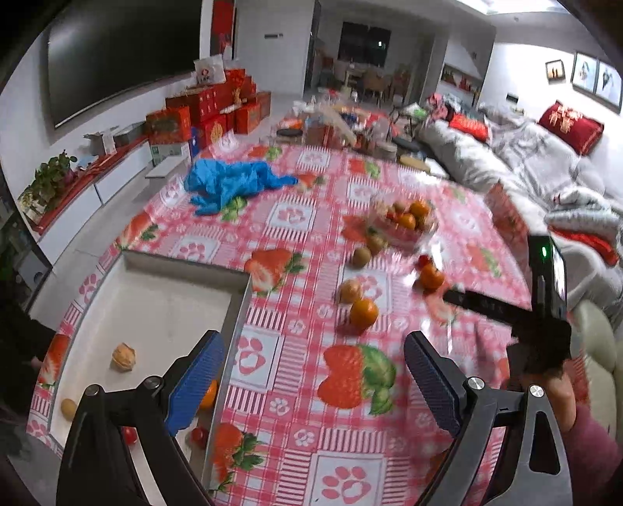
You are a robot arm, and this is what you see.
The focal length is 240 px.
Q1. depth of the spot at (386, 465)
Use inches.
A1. 6.8 inches

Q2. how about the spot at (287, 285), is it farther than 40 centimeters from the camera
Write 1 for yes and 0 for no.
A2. 0

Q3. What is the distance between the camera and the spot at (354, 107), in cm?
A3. 123.1 centimeters

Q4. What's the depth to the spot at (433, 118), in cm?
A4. 197.4 centimeters

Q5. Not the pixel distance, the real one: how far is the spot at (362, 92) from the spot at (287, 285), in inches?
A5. 194.7 inches

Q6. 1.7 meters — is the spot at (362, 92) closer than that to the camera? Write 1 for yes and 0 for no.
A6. 0

